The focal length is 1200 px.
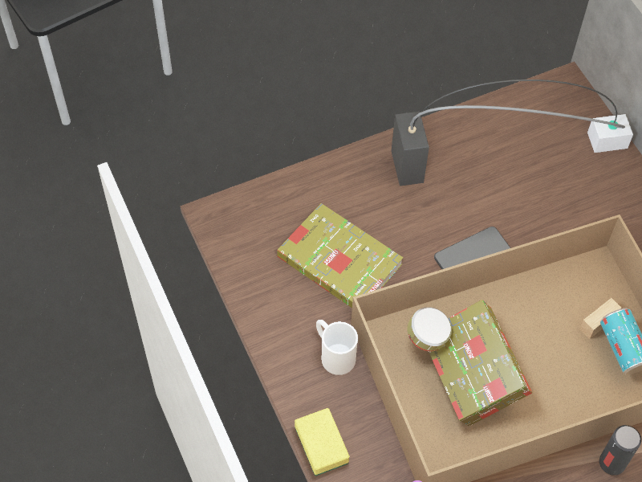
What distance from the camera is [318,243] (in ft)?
8.49

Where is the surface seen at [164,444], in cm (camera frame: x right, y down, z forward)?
(-43.5, 56.5, 333.0)

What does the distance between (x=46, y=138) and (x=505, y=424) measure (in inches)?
80.66

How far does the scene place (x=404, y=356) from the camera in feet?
8.13

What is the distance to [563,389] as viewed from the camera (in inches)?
96.27

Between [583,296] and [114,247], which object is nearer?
[583,296]

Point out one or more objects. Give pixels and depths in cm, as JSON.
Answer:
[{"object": "phone", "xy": [472, 248], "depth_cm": 261.0}, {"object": "book", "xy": [339, 255], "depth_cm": 257.2}]

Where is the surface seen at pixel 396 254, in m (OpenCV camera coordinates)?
(0.163, 0.028, 2.576)

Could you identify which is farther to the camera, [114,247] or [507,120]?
[114,247]

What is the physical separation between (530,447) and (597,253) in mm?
527

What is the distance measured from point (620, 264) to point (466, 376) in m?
0.47

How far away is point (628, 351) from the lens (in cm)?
239.8

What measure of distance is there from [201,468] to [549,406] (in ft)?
2.73

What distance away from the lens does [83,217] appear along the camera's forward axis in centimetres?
371.3

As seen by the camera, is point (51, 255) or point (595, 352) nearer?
point (595, 352)

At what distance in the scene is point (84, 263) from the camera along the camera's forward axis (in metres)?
3.63

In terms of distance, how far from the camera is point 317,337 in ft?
8.21

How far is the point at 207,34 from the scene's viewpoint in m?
4.10
